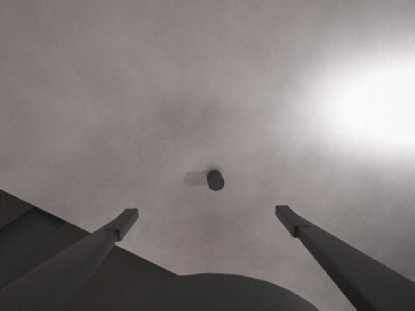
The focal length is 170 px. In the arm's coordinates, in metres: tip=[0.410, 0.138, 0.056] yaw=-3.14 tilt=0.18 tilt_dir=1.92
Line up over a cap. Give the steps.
Cap: at (215, 180)
Going straight down, the gripper lands at: (200, 156)
Error right in the image ≈ 0.020 m
Error up in the image ≈ -0.030 m
Image right, in the arm's axes = (cos(yaw), sin(yaw)) = (cos(-3.14), sin(-3.14)) = (-1.000, -0.002)
Image up, in the arm's axes = (-sin(yaw), cos(yaw)) = (0.002, -1.000)
Move = error right * image right + error up * image up = 0.020 * (-1.000, -0.002) + (-0.030) * (0.002, -1.000) = (-0.020, 0.030) m
New position = tip + move = (0.410, 0.138) + (-0.020, 0.030) = (0.390, 0.168) m
Distance to move = sqrt((-0.020)^2 + 0.030^2) = 0.036 m
Lined up to begin with (within 0.02 m)? 0.036 >= 0.02, so no
